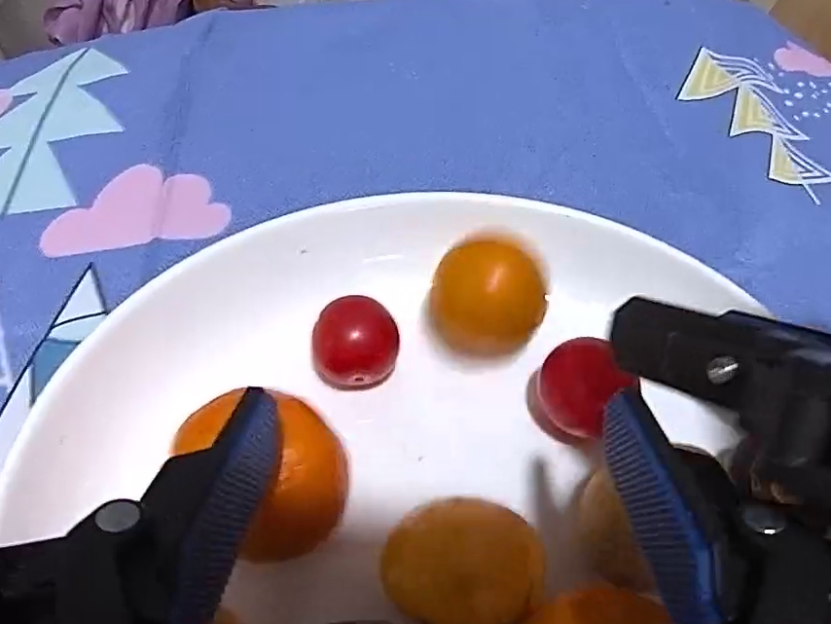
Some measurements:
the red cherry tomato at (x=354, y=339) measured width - 1.0 inches
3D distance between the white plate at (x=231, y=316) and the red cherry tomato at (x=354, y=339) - 1.6 inches
